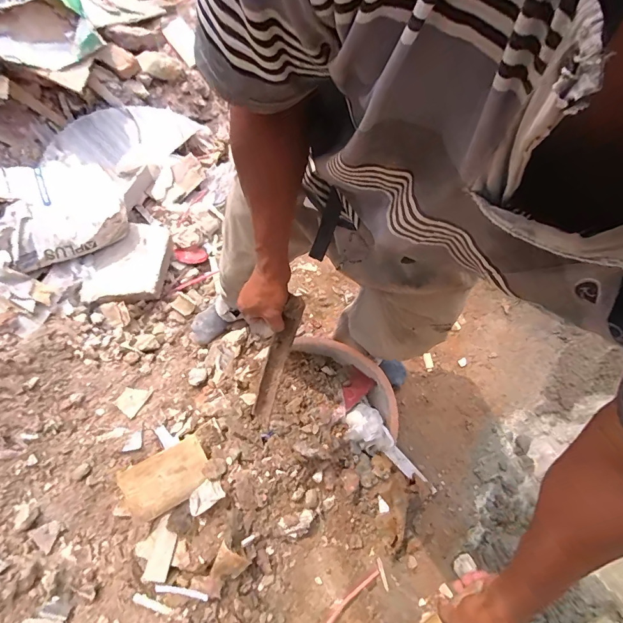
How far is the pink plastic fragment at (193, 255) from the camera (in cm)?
129.2
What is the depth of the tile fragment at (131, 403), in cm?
105.5
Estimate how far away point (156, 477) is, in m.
0.91
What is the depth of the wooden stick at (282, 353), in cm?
67.1
